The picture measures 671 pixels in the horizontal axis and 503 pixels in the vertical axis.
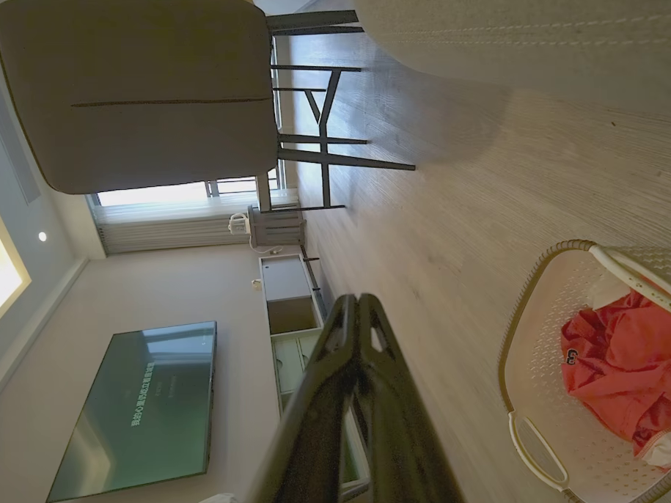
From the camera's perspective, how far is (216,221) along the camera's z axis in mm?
3401

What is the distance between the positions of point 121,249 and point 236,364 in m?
1.994

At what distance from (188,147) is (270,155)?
8.13 inches

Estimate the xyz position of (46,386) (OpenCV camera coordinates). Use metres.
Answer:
(-1.838, 0.862, 2.365)

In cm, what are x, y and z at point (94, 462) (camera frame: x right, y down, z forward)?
(-120.4, 105.7, 185.7)

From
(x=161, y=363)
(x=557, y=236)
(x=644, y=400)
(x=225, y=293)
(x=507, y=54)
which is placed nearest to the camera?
(x=507, y=54)

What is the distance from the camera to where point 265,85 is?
902 millimetres

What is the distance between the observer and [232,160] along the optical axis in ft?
3.118

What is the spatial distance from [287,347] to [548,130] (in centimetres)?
188.7

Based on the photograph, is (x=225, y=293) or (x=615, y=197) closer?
(x=615, y=197)

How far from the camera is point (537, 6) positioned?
6.59 inches

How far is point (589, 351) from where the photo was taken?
456 millimetres

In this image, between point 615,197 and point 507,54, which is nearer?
point 507,54

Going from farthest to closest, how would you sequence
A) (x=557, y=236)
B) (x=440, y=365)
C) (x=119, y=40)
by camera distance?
1. (x=440, y=365)
2. (x=119, y=40)
3. (x=557, y=236)

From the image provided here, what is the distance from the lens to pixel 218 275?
3.156m

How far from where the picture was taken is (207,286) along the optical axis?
3.048 meters

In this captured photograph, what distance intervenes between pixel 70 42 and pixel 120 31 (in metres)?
0.096

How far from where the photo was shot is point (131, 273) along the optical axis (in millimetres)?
3320

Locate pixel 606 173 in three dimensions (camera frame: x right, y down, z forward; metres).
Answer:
(0.378, -0.109, 0.478)

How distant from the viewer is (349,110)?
1757 millimetres

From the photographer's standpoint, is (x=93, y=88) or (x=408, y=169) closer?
(x=93, y=88)

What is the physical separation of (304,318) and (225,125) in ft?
6.045

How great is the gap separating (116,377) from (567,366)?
2553 mm
